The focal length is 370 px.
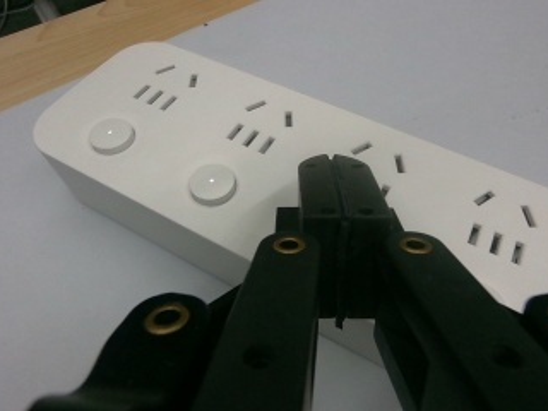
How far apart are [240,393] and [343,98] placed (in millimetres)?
163

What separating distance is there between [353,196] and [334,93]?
0.115 metres

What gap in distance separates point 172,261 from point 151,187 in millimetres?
33

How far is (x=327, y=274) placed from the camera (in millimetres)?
83

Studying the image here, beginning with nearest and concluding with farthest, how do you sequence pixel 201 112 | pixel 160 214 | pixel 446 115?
pixel 160 214, pixel 201 112, pixel 446 115

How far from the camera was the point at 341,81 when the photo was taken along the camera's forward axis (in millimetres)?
191

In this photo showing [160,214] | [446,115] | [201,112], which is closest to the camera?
[160,214]

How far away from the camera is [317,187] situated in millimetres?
90

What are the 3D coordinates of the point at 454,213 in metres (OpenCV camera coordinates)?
(0.056, 0.002, 0.110)

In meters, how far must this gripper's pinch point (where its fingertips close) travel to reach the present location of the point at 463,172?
0.046

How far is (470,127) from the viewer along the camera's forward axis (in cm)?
17.0

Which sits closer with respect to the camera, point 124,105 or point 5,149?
point 124,105

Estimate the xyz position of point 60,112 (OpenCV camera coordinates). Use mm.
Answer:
(-77, -34, 141)

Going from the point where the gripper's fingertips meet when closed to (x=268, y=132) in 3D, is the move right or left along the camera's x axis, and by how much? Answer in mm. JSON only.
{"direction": "left", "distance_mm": 21}

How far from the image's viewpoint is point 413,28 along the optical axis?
0.701 feet

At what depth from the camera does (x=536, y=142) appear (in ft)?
0.533

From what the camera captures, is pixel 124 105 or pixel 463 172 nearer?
pixel 463 172

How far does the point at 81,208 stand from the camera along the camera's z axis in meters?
0.157

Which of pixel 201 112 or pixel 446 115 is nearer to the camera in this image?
pixel 201 112

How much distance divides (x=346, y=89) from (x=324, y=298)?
0.434 feet

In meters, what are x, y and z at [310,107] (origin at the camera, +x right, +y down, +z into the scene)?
(0.014, -0.036, 0.137)

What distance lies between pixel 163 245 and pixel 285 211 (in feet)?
0.211

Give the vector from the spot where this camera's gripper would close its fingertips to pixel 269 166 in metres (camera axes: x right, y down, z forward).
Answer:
(-0.020, -0.015, 0.013)

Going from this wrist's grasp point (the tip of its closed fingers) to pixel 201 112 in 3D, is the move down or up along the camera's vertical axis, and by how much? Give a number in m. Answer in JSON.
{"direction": "up", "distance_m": 0.036}

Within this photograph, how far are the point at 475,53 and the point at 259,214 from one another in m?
0.169

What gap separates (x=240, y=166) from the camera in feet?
0.408

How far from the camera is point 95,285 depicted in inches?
5.49
